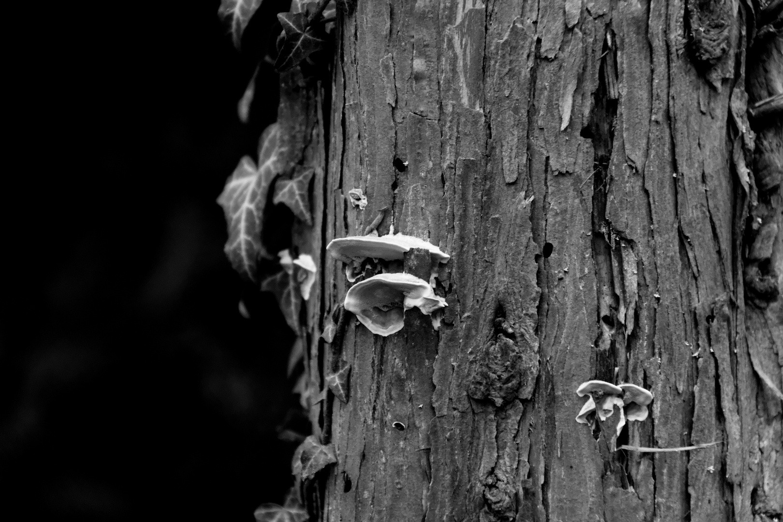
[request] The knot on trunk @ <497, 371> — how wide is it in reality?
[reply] 2.7 cm, roughly.
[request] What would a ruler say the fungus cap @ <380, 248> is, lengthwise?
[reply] Approximately 5.0 cm.
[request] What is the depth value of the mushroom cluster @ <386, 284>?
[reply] 29.6 cm from the camera.
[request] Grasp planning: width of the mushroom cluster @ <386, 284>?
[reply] About 5.5 cm.
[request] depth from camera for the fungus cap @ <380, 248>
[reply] Roughly 29.7 cm from the viewpoint.
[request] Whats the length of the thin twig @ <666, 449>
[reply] around 4.2 cm
